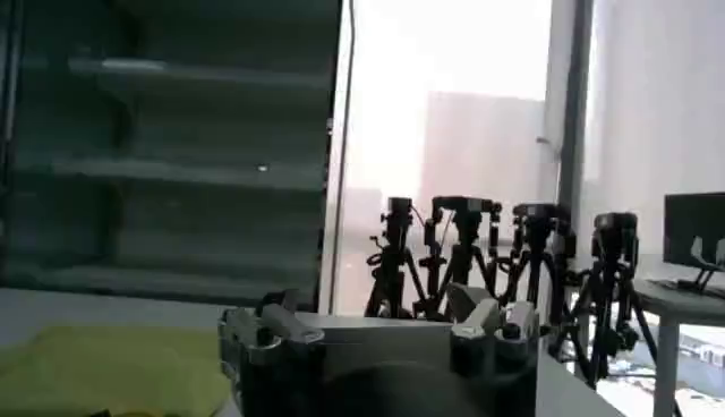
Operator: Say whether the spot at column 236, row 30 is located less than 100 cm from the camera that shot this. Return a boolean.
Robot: False
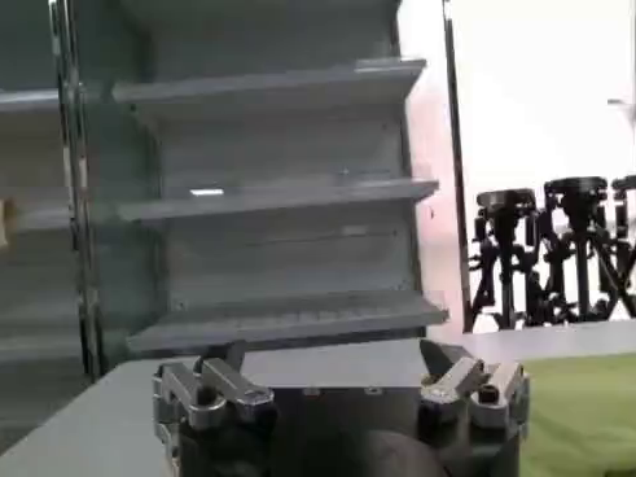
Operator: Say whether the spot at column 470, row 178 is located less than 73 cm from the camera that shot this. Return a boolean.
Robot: False
